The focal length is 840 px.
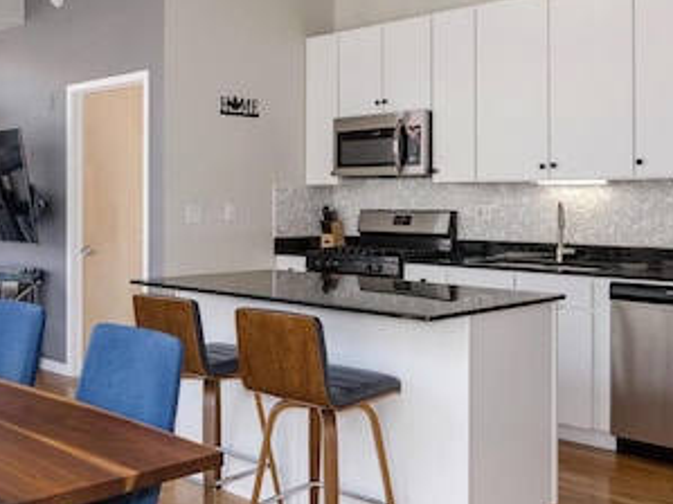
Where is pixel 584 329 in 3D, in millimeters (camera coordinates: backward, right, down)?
(-4568, 1237, 384)

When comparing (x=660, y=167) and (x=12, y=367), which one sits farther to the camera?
(x=660, y=167)

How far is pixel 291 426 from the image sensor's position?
3549 mm

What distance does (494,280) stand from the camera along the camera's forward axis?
4882mm

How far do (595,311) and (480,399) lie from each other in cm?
173

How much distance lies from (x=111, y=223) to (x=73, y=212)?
1.22 ft

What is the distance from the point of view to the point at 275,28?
573 centimetres

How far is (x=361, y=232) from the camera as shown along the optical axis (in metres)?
6.00

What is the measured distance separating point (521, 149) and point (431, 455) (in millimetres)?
2442

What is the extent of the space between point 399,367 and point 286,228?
285cm

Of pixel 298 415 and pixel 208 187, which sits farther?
pixel 208 187

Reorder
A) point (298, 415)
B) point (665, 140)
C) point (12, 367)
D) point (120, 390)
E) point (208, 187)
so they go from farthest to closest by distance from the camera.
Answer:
point (208, 187), point (665, 140), point (298, 415), point (12, 367), point (120, 390)

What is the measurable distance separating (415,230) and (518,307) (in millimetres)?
2651

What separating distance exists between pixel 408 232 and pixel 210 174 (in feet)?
4.60

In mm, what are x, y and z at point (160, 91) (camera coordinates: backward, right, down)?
(-5066, -1088, -997)

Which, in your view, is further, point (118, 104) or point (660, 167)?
point (118, 104)

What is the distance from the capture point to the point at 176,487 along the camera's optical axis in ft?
12.7

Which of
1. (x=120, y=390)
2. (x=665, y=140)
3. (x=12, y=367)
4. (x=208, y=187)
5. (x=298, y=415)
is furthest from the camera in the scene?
(x=208, y=187)

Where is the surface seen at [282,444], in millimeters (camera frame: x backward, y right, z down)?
(-3587, -237, 798)

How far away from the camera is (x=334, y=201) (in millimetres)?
6218

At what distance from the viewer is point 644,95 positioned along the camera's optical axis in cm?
454

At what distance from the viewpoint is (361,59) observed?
5637 millimetres

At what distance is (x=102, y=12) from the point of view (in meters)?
5.46
